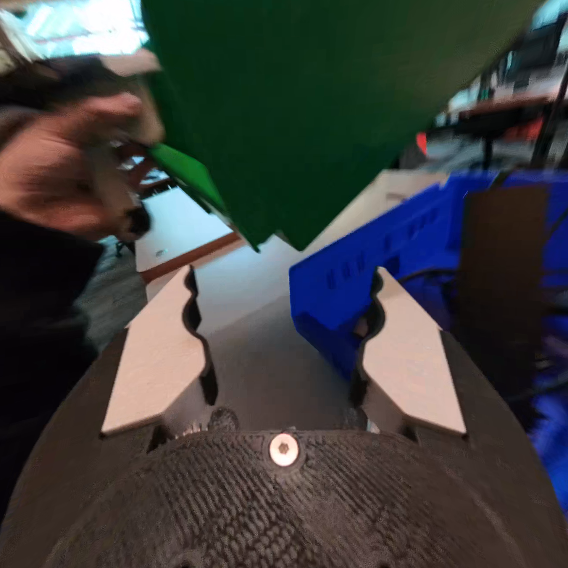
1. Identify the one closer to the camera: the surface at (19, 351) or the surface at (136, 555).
The surface at (136, 555) is closer to the camera.
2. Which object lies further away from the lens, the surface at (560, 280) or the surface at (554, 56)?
The surface at (554, 56).
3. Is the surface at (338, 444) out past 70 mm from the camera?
no
